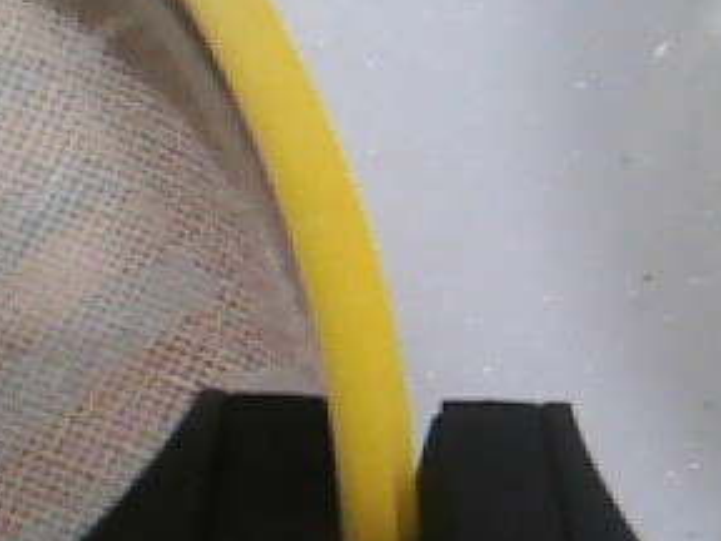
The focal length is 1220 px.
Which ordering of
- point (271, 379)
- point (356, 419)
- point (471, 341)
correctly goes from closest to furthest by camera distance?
1. point (356, 419)
2. point (271, 379)
3. point (471, 341)

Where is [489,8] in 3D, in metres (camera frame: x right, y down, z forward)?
(0.019, -0.040, 0.183)

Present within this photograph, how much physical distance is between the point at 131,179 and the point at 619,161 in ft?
0.240

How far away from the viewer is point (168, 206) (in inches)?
6.23

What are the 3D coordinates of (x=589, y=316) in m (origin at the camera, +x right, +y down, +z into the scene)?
(0.034, 0.007, 0.181)

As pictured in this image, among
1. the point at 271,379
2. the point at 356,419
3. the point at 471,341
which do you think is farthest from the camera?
the point at 471,341

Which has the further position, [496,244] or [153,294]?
[496,244]

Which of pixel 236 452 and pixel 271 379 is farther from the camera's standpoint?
pixel 271 379

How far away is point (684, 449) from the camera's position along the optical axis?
0.592 ft

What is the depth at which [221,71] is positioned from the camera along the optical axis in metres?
0.111

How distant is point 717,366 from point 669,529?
0.081 ft

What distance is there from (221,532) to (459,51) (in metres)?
0.106

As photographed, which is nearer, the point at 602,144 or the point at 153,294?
the point at 153,294

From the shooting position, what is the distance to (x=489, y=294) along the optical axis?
0.180 m

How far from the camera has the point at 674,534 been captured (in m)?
0.179

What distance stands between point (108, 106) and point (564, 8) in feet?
0.233

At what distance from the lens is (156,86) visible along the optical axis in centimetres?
15.9

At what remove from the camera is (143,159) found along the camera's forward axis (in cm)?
15.9

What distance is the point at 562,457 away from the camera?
0.349 ft

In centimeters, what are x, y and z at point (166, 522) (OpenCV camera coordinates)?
(-1.4, 1.9, 9.3)

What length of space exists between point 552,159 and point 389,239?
0.027m

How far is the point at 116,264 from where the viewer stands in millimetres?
156
